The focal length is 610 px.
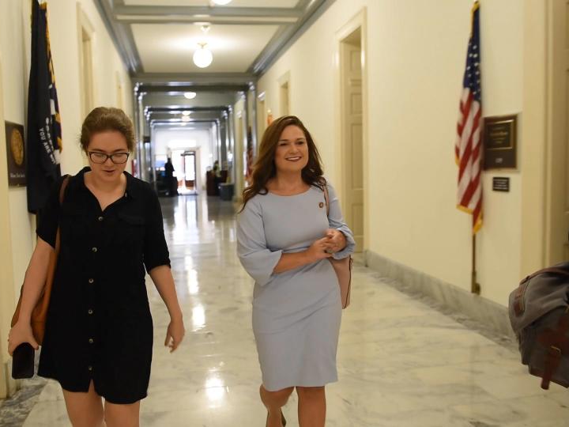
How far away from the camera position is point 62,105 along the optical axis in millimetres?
5618

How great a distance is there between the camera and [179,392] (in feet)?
12.2

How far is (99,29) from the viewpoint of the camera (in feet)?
30.5

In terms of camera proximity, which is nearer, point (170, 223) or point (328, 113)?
point (328, 113)

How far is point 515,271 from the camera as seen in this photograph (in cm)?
467

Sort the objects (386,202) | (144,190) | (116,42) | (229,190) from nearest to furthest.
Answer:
(144,190)
(386,202)
(116,42)
(229,190)

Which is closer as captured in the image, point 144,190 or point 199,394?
point 144,190

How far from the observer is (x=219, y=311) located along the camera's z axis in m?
5.67

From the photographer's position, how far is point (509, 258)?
4.76 meters

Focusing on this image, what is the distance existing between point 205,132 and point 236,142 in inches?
628

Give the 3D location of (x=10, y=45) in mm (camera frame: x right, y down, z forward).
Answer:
(-1811, -1111, 3981)

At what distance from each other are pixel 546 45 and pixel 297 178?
2466 millimetres

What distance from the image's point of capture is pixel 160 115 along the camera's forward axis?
2827 centimetres

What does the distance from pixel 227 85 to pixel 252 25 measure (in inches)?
278

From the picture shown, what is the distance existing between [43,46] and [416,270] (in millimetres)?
4182

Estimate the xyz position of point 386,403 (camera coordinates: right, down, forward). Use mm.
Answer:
(579, 1085, 3502)

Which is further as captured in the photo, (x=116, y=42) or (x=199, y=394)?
(x=116, y=42)

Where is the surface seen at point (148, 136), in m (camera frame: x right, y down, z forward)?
(-5.24, -2.96, 23.27)

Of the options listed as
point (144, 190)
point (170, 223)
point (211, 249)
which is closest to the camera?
point (144, 190)

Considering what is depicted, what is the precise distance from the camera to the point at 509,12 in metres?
4.60

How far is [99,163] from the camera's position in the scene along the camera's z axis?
208cm

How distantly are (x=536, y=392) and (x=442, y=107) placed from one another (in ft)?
9.67

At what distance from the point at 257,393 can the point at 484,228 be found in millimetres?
2511
